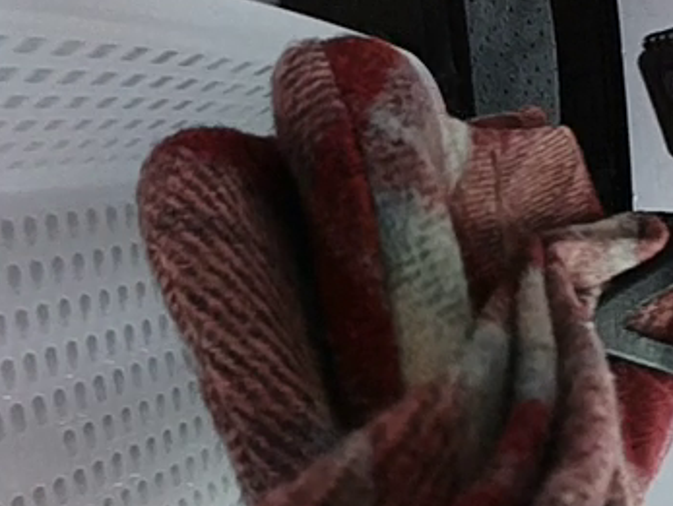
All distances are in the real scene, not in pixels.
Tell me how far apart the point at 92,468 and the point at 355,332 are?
17.5cm

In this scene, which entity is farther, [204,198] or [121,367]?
[121,367]

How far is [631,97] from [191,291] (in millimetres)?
674

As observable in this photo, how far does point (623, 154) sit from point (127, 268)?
0.529 m

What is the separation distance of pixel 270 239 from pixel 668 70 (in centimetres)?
19.5

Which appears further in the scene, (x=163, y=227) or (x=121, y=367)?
(x=121, y=367)

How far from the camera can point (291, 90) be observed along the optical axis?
0.427 ft

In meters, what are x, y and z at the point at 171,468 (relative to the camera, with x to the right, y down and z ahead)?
(-0.074, 0.092, 0.274)

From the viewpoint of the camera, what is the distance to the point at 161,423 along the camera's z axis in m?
0.273

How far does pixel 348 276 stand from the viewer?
0.118m

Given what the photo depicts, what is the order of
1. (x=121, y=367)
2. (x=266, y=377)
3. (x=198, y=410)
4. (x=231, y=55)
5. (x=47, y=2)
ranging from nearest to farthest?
(x=266, y=377) → (x=47, y=2) → (x=231, y=55) → (x=121, y=367) → (x=198, y=410)

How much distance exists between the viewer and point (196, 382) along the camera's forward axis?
292 millimetres

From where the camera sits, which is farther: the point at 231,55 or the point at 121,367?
the point at 121,367

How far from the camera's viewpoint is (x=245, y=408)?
10.8 centimetres

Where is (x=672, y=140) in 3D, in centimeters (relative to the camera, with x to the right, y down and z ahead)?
(13.8, -4.9, 24.9)

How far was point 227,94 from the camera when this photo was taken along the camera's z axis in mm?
215

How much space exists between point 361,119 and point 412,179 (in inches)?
0.59

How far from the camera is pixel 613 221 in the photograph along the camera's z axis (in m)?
0.206

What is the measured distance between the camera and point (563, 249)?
0.187m

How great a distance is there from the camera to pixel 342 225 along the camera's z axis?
11.9 centimetres

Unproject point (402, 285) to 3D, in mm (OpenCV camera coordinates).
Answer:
(12, 6, 117)

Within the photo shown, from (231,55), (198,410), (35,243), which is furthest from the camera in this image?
(198,410)

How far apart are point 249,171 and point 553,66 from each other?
51.1cm
